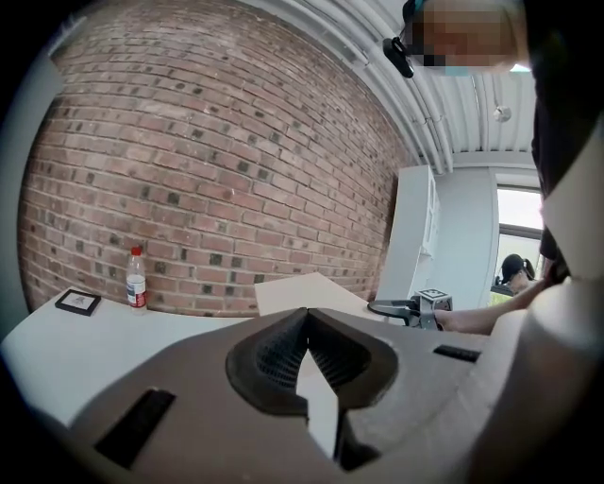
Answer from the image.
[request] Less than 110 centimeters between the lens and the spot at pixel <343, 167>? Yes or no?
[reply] Yes.
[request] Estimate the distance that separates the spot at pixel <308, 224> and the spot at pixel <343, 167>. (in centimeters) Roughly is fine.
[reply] 41
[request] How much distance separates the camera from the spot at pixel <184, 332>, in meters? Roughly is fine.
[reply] 0.33
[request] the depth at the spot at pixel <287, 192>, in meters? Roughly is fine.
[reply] 0.59
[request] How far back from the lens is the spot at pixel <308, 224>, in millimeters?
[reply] 669
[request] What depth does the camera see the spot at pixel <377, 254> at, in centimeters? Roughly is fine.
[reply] 109
